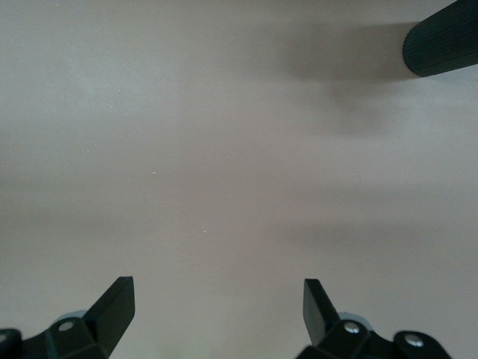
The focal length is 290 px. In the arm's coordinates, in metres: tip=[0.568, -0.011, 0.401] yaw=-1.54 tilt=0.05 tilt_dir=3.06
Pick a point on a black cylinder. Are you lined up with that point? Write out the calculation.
Black cylinder: pixel (441, 45)
Where the gripper would land: (234, 177)
Gap right in the picture ≈ 0.293 m
Gap up in the picture ≈ 0.203 m
Picture right, in the arm's axes = (cos(yaw), sin(yaw)) = (cos(-1.54), sin(-1.54)) = (0.031, -1.000)
Picture up, in the arm's axes = (-sin(yaw), cos(yaw)) = (1.000, 0.031)
Move = gap right × picture right + gap up × picture up = 0.293 × (0.031, -1.000) + 0.203 × (1.000, 0.031) = (0.212, -0.287) m
Target = tip + move = (0.568, -0.011) + (0.212, -0.287) = (0.780, -0.298) m
Distance to move = √(0.212² + (-0.287)²) = 0.357 m
Lined up (within 0.02 m)? 0.357 ≥ 0.02, so no
